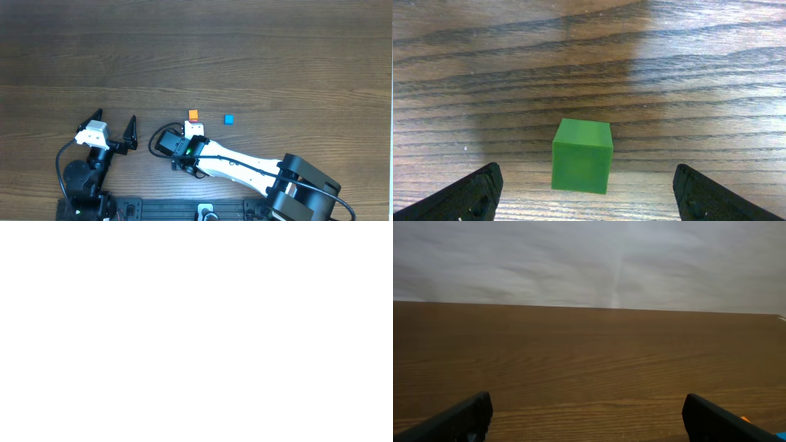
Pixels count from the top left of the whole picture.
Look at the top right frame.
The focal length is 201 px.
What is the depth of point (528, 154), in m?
0.117
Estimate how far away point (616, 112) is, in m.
0.106
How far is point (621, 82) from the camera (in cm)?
10.1
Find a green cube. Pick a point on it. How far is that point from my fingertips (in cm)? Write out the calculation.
Where the fingertips would meet: pixel (590, 172), depth ≈ 9.8 cm
Green cube: pixel (581, 156), depth ≈ 8.6 cm
Forward = object depth - fingertip depth = 8.6 - 9.8 = -1.2 cm
Right of the fingertips ≈ -0.4 cm
Down from the fingertips ≈ -1.0 cm
Total distance = √(forward² + right² + down²) = √((-1.2)² + (-0.4)² + (-1.0)²) = 1.6 cm
